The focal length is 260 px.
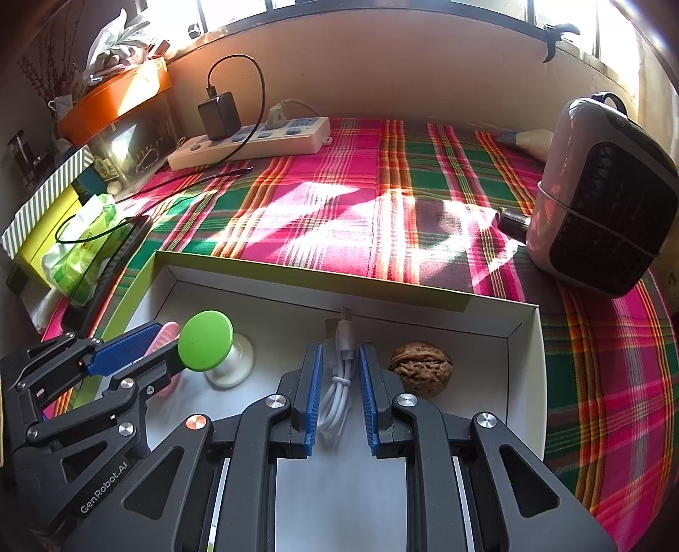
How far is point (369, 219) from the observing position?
19.8 centimetres

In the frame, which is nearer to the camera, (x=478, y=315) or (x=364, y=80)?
(x=478, y=315)

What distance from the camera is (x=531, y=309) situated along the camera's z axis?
101mm

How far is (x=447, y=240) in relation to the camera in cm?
17.9

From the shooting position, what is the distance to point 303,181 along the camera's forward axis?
0.799 feet

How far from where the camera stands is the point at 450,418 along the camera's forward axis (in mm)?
73

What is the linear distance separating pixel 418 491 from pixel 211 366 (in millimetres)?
99

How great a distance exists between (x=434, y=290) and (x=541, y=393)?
0.229 ft

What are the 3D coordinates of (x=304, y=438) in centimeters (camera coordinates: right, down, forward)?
(-1.0, 4.5, 6.7)

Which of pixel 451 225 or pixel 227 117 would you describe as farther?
pixel 227 117

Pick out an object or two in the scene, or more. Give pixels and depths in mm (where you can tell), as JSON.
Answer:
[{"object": "green knob", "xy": [206, 342], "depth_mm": 113}, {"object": "walnut", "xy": [421, 368], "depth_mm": 104}, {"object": "coiled white cable", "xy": [339, 382]}, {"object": "box", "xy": [526, 361], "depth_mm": 98}]

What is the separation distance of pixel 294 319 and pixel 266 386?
1.65 inches

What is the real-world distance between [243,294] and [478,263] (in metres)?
0.161

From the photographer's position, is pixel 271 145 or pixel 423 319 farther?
pixel 271 145

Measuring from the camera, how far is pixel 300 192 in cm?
22.7

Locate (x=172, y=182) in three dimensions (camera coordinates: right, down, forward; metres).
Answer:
(-0.243, -0.151, 0.307)

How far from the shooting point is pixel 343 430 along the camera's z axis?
11.2 cm

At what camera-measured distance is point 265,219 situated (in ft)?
0.690
